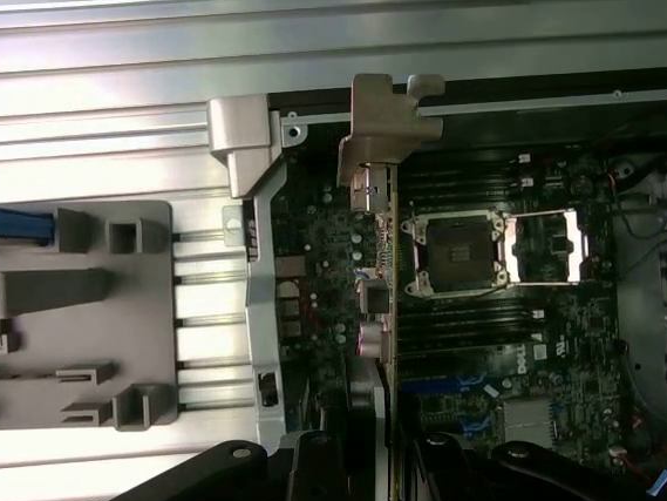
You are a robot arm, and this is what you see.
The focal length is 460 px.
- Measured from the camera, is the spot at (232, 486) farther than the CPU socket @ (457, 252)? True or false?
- False
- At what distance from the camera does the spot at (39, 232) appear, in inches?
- 14.7in
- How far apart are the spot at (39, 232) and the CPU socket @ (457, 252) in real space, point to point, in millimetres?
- 349mm
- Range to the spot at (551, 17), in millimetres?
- 433mm
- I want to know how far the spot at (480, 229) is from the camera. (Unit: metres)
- 0.409m
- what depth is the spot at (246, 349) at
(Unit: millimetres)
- 431mm
